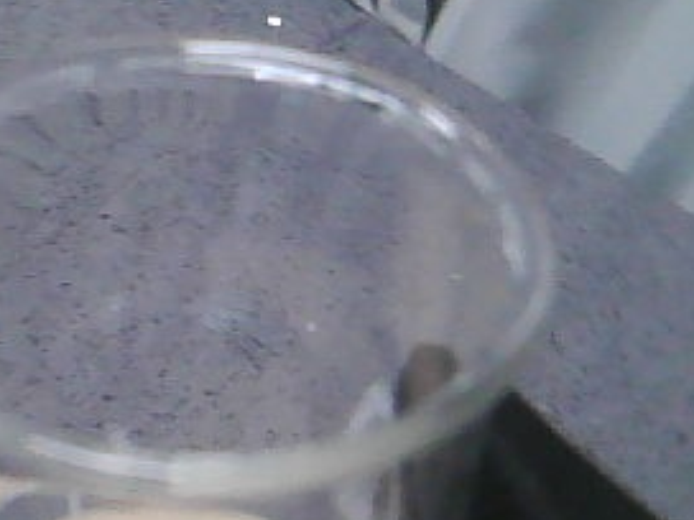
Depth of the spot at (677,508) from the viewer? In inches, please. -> roughly 16.7 inches
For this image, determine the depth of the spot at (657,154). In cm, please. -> roughly 56.7 centimeters
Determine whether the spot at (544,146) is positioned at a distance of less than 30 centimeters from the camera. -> no
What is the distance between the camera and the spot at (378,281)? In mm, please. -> roughly 109 millimeters
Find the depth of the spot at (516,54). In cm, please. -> roughly 55.9 centimeters
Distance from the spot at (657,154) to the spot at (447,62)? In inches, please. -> roughly 3.8 inches
